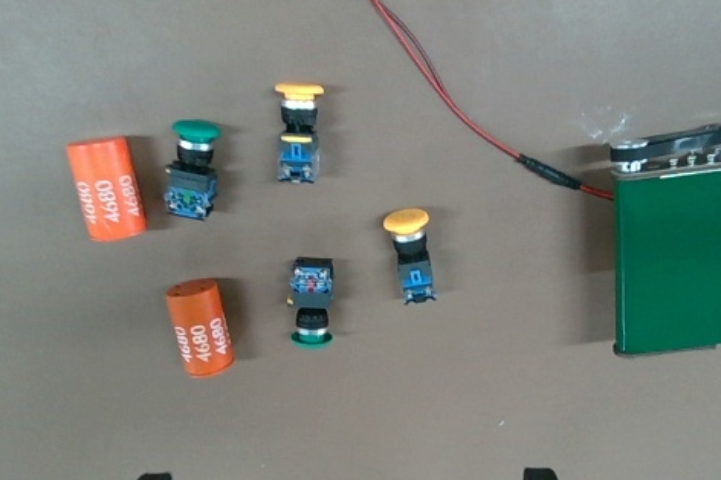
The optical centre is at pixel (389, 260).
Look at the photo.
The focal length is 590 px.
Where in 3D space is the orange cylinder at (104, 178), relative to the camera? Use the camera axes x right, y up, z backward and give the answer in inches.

(-9.1, 2.6, -18.8)

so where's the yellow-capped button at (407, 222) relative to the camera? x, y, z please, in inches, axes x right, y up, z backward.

(0.6, 1.3, -19.6)

